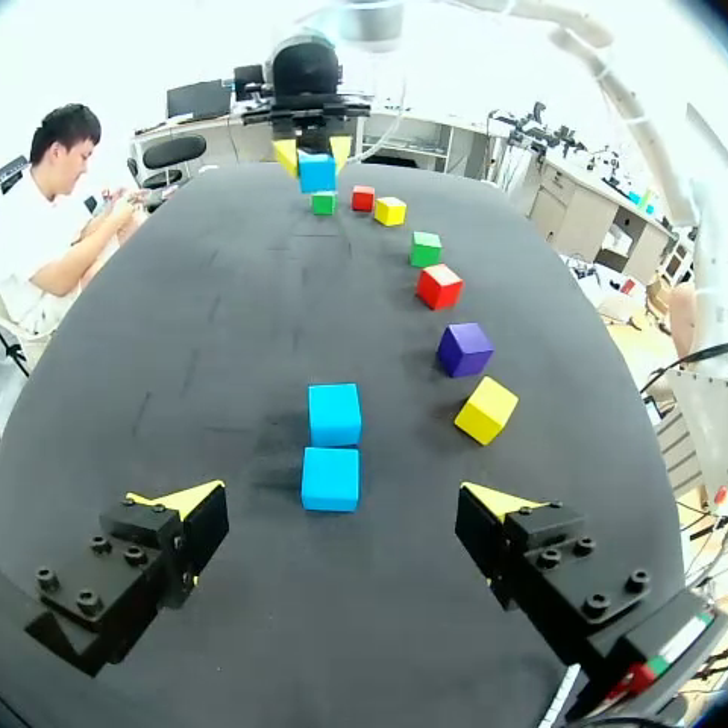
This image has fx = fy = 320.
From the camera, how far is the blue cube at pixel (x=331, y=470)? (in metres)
That's 0.171m.
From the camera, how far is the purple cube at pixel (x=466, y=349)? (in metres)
That's 0.229m.
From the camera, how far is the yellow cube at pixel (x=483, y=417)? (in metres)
That's 0.198m.
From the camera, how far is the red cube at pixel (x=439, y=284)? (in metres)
That's 0.279m.
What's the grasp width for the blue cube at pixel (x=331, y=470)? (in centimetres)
Best guess: 3.1cm.
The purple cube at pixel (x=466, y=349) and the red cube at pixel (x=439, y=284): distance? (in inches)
About 3.2in, straight-line.
